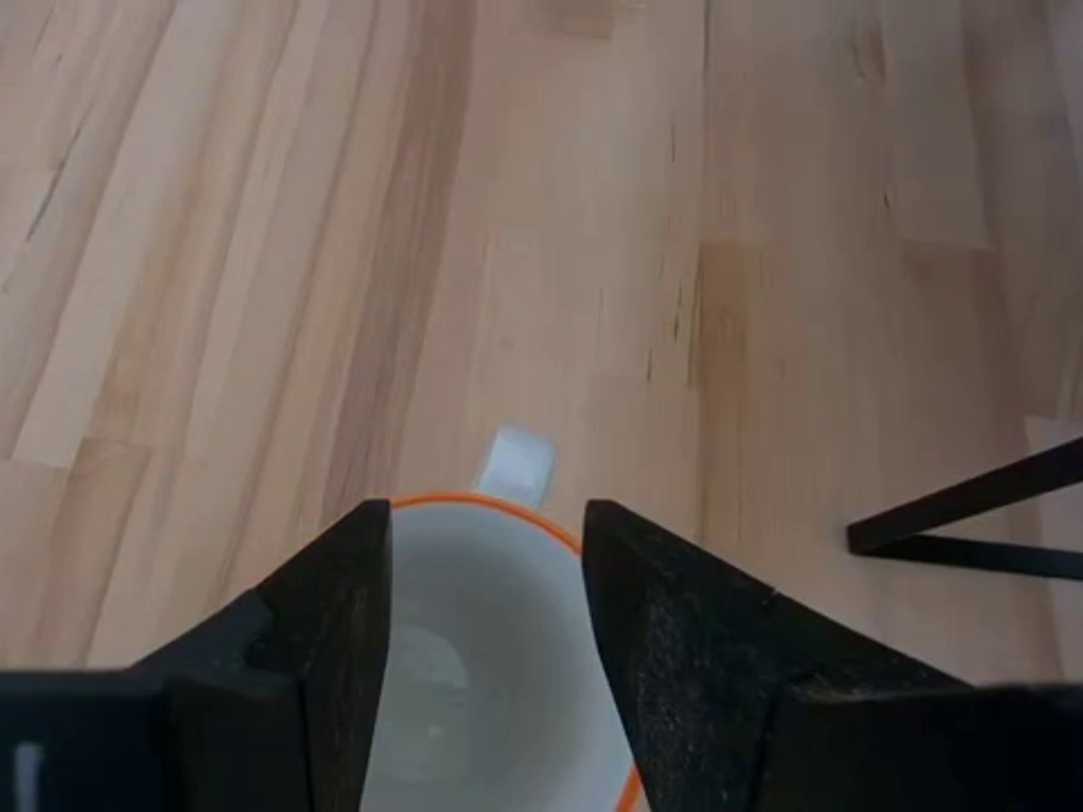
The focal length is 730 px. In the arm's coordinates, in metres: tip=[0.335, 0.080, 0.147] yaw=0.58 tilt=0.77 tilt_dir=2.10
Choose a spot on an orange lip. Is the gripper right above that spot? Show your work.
Orange lip: pixel (470, 499)
Going straight down, the gripper lands at: (446, 656)
Gap right in the picture ≈ 0.000 m
Gap up in the picture ≈ 0.023 m
Picture right, in the arm's axes = (cos(yaw), sin(yaw)) = (cos(0.58), sin(0.58)) = (0.836, 0.548)
Picture up, in the arm's axes = (-sin(yaw), cos(yaw)) = (-0.548, 0.836)
Move = gap right * picture right + gap up * picture up = 0.000 * (0.836, 0.548) + 0.023 * (-0.548, 0.836) = (-0.013, 0.019) m
New position = tip + move = (0.335, 0.080) + (-0.013, 0.019) = (0.322, 0.099) m
Length of the move = sqrt((-0.013)^2 + 0.019^2) = 0.023 m
Lined up (within 0.02 m)? 0.023 >= 0.02, so no
